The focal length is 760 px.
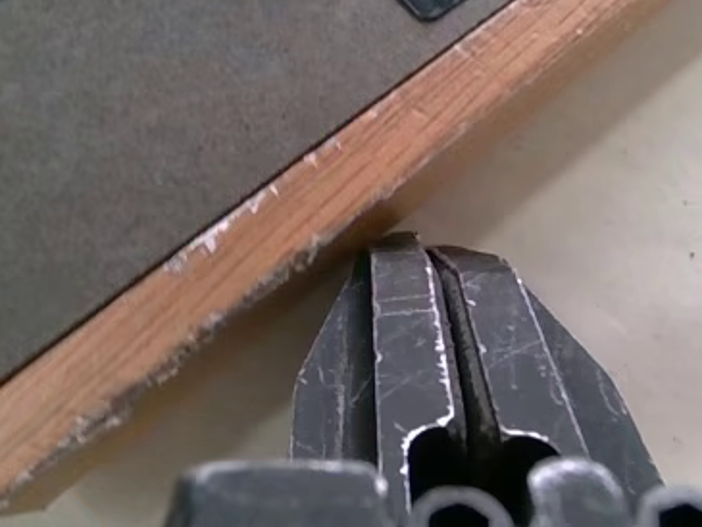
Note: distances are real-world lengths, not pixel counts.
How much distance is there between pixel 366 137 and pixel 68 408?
1.76 inches

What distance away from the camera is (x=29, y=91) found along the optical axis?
0.09 m

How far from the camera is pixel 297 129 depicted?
92 millimetres

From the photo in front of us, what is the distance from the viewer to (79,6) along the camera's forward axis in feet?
0.32

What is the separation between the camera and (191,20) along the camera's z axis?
0.10 metres

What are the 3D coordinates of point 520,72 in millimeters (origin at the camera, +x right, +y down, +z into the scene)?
(21, -24, 92)

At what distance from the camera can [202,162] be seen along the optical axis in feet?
0.30

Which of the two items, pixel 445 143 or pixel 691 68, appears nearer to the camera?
pixel 445 143

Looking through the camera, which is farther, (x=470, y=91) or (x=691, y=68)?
(x=691, y=68)

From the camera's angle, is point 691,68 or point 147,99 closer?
point 147,99

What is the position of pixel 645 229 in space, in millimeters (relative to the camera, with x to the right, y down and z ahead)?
(44, -5, 112)

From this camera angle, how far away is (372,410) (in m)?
0.07

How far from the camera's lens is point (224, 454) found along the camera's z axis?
9.4 cm

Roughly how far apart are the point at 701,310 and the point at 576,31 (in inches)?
1.76

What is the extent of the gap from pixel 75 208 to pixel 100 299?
0.48 inches

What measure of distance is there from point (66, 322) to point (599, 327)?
0.07 meters

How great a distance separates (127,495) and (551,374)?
0.06 meters

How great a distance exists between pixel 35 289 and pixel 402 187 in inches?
1.71

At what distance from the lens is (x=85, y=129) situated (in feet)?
0.30

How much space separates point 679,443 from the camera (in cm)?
10.3

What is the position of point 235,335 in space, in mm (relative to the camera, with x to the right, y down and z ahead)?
(-14, 8, 90)
